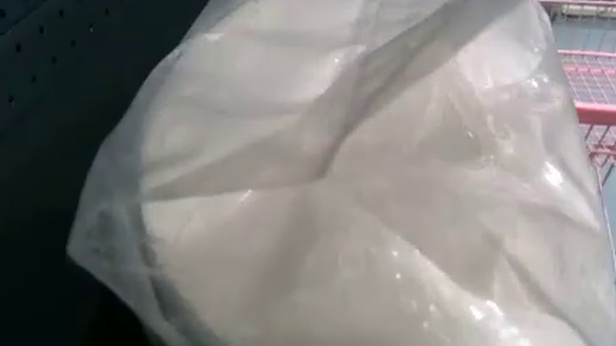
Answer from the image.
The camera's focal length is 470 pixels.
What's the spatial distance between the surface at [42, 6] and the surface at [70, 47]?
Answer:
Straight line: 3.5 cm.
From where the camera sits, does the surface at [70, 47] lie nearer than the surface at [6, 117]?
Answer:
Nope
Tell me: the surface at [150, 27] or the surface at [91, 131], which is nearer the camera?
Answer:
The surface at [91, 131], it seems.
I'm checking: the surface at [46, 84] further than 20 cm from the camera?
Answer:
Yep
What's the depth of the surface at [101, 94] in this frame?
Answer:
Maybe 33.2 cm.
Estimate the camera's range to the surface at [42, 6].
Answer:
Estimated at 34.0 cm.
